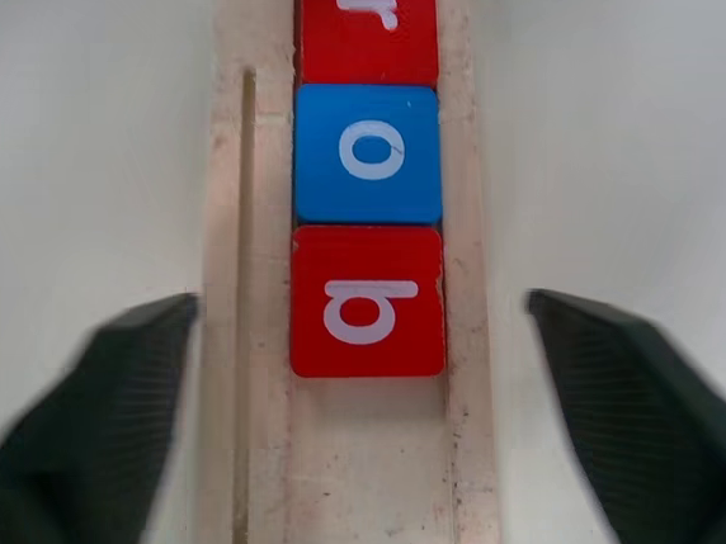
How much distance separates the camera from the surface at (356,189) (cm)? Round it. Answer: 10
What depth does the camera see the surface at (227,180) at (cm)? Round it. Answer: 10
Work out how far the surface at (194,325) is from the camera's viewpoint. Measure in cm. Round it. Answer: 10
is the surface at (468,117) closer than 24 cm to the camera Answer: Yes
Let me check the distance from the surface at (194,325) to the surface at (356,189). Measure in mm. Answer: 43
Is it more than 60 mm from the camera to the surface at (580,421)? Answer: Yes
